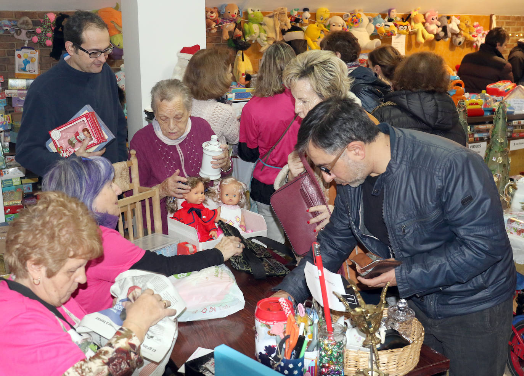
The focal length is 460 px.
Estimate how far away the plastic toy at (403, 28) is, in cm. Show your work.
Edge pixels: (395, 26), (410, 26)
Real span ~ 25.4 cm
Apparent span = 410 - 395 = 15 px
Depth = focal length * real span / apparent span = 460 * 25.4 / 15 = 778.9 cm
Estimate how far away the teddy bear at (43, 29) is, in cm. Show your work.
Edge pixels: (52, 12), (41, 45)
Real span ~ 38.3 cm
Apparent span = sqrt((52 - 41)**2 + (45 - 12)**2) = 35 px
Depth = focal length * real span / apparent span = 460 * 38.3 / 35 = 503.4 cm
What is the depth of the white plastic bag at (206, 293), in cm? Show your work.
Edge pixels: (178, 318), (244, 303)
Real span ~ 26.8 cm
Apparent span = sqrt((244 - 178)**2 + (318 - 303)**2) = 68 px
Depth = focal length * real span / apparent span = 460 * 26.8 / 68 = 181.3 cm
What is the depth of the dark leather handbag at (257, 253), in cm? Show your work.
Edge pixels: (219, 229), (294, 256)
Real span ~ 37.2 cm
Apparent span = sqrt((294 - 219)**2 + (256 - 229)**2) = 80 px
Depth = focal length * real span / apparent span = 460 * 37.2 / 80 = 213.9 cm
